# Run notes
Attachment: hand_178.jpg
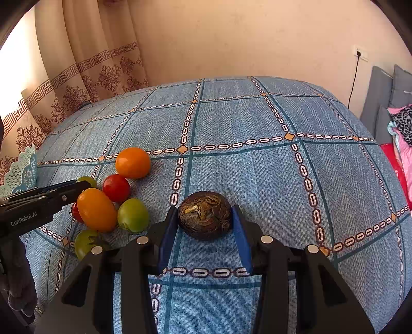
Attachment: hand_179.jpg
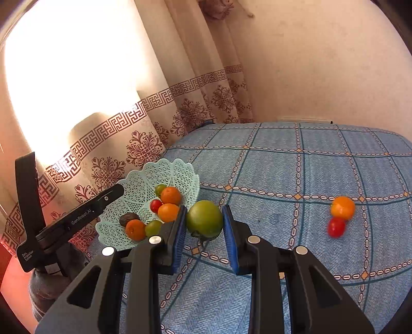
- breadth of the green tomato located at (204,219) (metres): 0.028
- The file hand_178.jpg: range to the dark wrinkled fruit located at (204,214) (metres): 0.103
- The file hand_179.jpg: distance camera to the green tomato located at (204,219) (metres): 0.104
